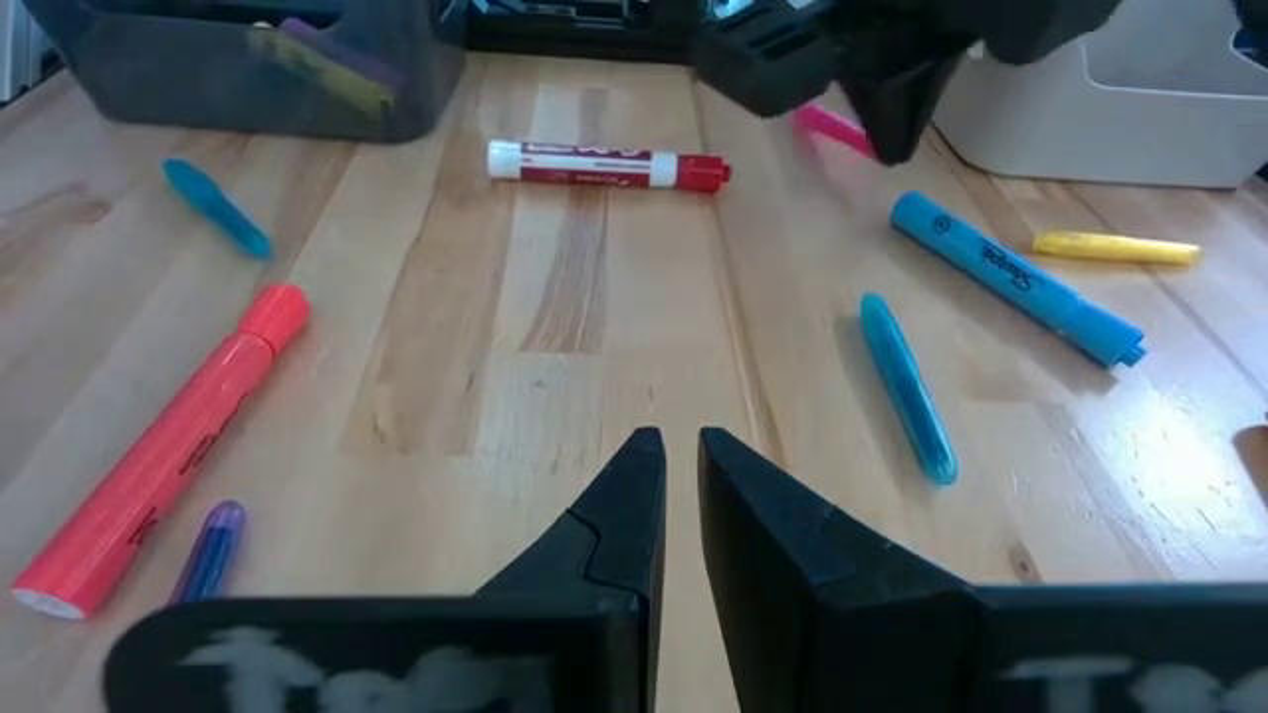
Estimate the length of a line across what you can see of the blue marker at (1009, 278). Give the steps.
Physical span ≈ 12.0 cm
Edge pixels: (894, 207), (1140, 359)
Span in the image = √((1140 - 894)² + (359 - 207)²) = 289 px
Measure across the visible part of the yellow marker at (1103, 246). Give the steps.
Physical span ≈ 8.3 cm
Edge pixels: (1035, 241), (1199, 255)
Span in the image = √((1199 - 1035)² + (255 - 241)²) = 165 px
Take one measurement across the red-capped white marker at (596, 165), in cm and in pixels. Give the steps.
Physical span ≈ 12.1 cm
Edge pixels: (487, 159), (730, 173)
Span in the image = √((730 - 487)² + (173 - 159)²) = 243 px
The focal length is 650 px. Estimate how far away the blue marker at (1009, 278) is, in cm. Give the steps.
Depth = focal length × physical span / span in the image = 650 × 12.0 / 289 = 27.0 cm
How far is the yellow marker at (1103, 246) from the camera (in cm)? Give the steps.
Depth = focal length × physical span / span in the image = 650 × 8.3 / 165 = 32.7 cm
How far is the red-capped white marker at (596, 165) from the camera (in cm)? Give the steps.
Depth = focal length × physical span / span in the image = 650 × 12.1 / 243 = 32.4 cm
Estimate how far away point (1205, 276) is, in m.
0.32
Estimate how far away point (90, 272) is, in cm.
25.6
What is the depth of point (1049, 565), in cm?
19.8
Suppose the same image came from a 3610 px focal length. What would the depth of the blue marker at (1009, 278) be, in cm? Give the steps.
Depth = focal length × physical span / span in the image = 3610 × 12.0 / 289 = 149.9 cm
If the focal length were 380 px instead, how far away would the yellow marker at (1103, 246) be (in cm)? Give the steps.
Depth = focal length × physical span / span in the image = 380 × 8.3 / 165 = 19.1 cm
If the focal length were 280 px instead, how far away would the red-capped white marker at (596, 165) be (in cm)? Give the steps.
Depth = focal length × physical span / span in the image = 280 × 12.1 / 243 = 13.9 cm
